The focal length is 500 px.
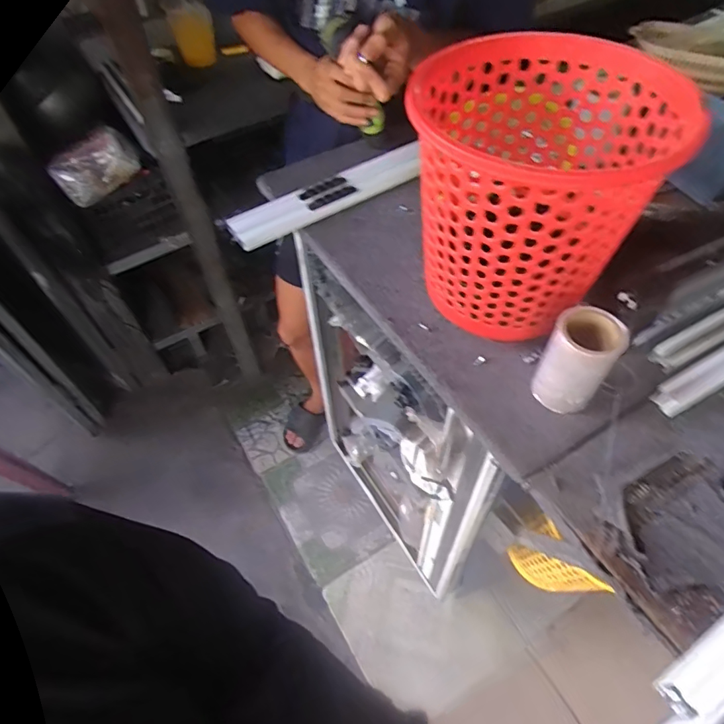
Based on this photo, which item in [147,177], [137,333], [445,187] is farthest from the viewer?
[137,333]

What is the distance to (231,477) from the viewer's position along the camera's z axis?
1.49 metres

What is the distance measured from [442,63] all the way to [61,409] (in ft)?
4.68

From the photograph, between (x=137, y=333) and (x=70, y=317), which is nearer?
(x=70, y=317)

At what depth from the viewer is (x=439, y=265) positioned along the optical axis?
537 millimetres

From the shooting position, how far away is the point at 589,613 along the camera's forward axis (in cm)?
129.7

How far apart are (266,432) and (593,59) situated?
4.346 feet

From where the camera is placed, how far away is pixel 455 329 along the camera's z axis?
0.59 metres

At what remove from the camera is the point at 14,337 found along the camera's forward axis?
3.710ft

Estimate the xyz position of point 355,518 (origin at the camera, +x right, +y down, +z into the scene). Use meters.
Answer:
(-0.019, 0.461, 1.459)

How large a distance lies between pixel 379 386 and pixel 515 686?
2.692 ft

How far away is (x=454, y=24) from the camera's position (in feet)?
2.50

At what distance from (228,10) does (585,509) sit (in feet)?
2.94

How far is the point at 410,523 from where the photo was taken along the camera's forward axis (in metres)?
1.25

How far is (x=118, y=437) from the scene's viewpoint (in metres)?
1.55

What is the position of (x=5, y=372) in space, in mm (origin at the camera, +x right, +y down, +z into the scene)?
(-1110, 34, 1543)

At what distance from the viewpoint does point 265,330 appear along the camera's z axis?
166.9 centimetres

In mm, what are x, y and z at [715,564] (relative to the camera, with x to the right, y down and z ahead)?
(315, 181, 441)

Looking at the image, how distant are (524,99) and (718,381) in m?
0.38

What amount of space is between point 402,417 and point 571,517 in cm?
55.7

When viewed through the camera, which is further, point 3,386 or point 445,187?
point 3,386

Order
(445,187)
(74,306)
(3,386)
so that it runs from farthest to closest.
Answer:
(3,386) → (74,306) → (445,187)
